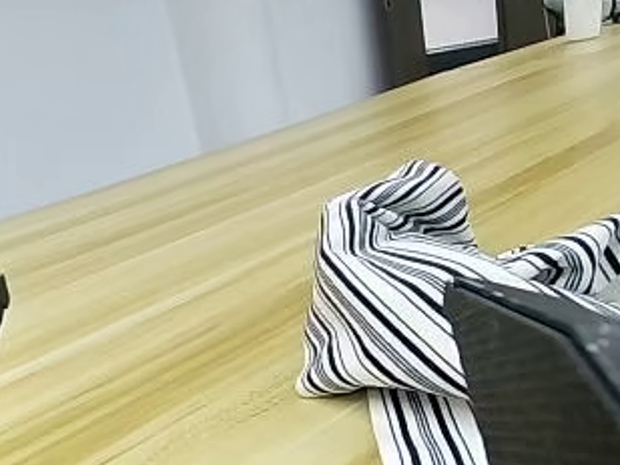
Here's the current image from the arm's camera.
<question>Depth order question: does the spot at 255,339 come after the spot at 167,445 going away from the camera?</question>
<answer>yep</answer>
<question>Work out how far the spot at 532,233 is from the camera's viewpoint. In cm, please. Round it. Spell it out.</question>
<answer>forty-three centimetres</answer>
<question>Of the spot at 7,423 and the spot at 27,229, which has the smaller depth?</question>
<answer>the spot at 7,423</answer>
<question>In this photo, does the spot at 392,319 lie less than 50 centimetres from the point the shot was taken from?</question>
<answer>yep</answer>
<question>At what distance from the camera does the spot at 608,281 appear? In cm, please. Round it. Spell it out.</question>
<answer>twenty-nine centimetres</answer>
